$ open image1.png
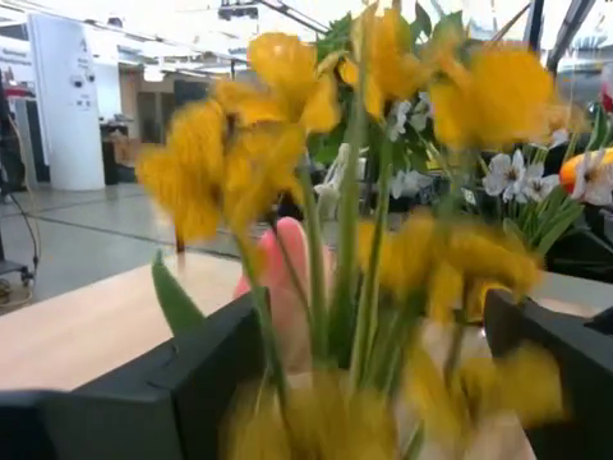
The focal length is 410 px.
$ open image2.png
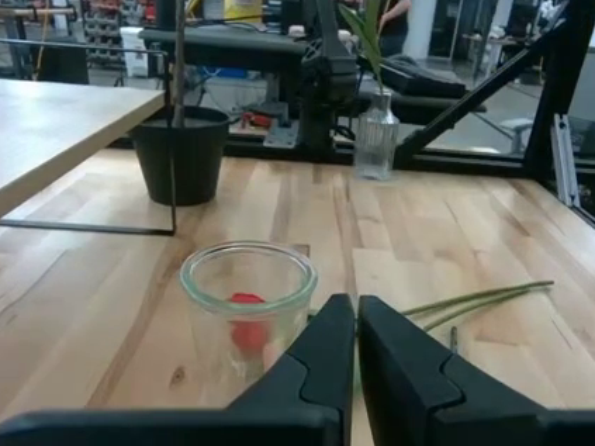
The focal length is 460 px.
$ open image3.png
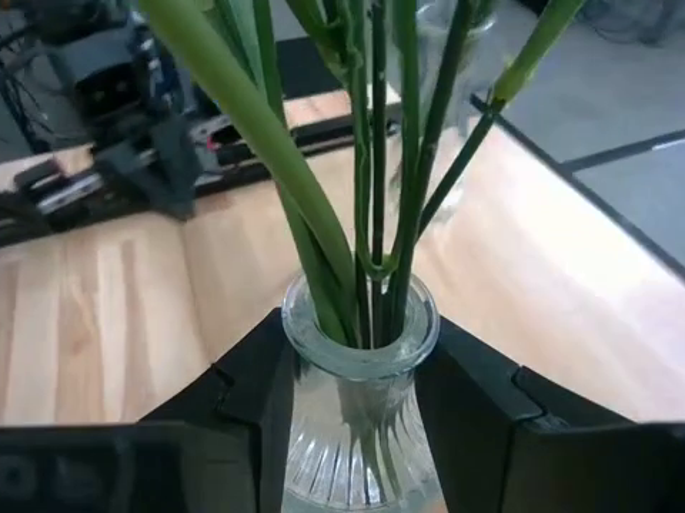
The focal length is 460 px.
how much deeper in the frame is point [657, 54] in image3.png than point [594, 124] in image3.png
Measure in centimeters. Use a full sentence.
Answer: Point [657, 54] in image3.png is more remote from the camera than point [594, 124] in image3.png by 46.2 centimetres.
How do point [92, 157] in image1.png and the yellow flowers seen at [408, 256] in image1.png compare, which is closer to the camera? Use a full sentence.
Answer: The nearer to the camera, of point [92, 157] in image1.png and the yellow flowers seen at [408, 256] in image1.png, is the yellow flowers seen at [408, 256] in image1.png.
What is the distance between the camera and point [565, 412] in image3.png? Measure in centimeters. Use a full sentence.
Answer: Along the camera's viewing axis, point [565, 412] in image3.png is 6.4 centimetres out.
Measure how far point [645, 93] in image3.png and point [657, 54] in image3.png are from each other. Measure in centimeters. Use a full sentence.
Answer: The actual distance between point [645, 93] in image3.png and point [657, 54] in image3.png is close to 48.6 centimetres.
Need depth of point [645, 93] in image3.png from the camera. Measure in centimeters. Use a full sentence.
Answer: The picture puts point [645, 93] in image3.png at a depth of 237.1 centimetres.
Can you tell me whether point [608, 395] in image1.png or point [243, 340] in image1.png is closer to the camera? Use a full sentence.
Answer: Of point [608, 395] in image1.png and point [243, 340] in image1.png, the camera is closer to point [608, 395] in image1.png.
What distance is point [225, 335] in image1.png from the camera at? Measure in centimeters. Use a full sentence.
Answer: The camera depth at point [225, 335] in image1.png is 7.8 centimetres.
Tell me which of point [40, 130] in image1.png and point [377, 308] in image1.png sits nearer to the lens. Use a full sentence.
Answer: When point [40, 130] in image1.png and point [377, 308] in image1.png are compared by distance to the camera, the closer is point [377, 308] in image1.png.
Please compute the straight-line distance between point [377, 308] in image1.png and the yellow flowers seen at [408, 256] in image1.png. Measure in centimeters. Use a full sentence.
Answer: Going straight from point [377, 308] in image1.png to the yellow flowers seen at [408, 256] in image1.png covers 1.5 centimetres.
